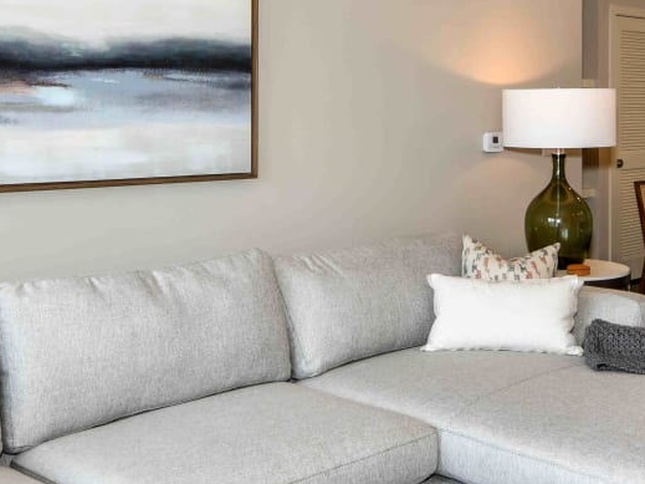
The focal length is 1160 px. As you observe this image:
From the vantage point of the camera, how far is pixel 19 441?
2736 mm

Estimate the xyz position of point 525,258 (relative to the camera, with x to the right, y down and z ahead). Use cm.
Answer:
(68, 5, 380)

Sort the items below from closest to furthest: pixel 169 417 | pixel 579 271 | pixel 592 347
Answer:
pixel 169 417 < pixel 592 347 < pixel 579 271

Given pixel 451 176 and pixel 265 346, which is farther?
pixel 451 176

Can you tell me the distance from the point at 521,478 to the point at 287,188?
1473 millimetres

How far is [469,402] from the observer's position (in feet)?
9.58

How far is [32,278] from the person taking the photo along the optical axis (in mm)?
3237

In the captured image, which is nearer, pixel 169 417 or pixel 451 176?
pixel 169 417

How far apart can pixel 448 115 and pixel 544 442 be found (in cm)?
190

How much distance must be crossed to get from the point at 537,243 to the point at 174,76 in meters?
1.68

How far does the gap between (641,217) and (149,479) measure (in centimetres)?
473

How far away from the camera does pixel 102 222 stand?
11.0 ft

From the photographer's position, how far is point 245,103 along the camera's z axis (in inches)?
143

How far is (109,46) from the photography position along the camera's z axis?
3.30 meters

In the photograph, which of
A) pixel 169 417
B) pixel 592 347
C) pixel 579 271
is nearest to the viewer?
pixel 169 417

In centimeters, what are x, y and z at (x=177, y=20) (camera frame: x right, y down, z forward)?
(-41, -64, 344)

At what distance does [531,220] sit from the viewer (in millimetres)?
4431

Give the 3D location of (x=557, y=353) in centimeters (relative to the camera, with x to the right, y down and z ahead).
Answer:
(72, 34, 347)

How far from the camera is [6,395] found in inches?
109

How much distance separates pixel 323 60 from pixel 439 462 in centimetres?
155

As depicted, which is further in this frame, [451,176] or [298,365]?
[451,176]

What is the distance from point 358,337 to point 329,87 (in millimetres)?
917

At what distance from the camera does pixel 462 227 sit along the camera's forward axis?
173 inches
